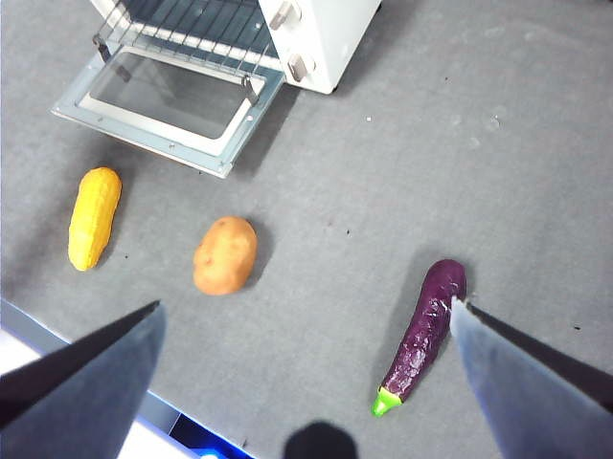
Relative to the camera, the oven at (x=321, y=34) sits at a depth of 457 millimetres.
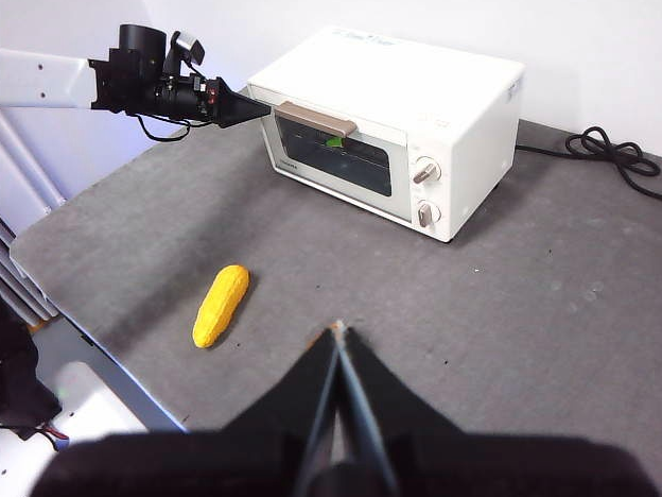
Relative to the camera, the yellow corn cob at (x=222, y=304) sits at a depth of 665 millimetres.
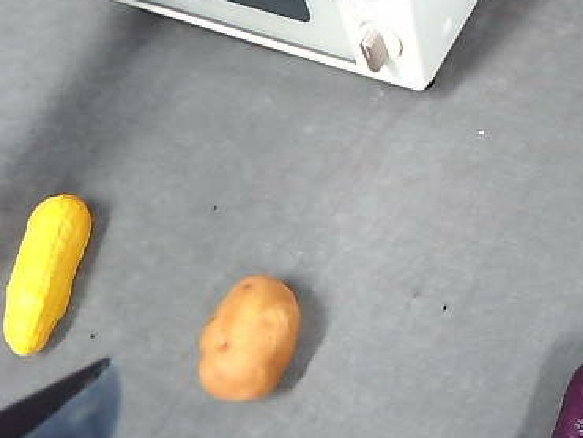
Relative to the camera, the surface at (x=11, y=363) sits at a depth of 589 millimetres.
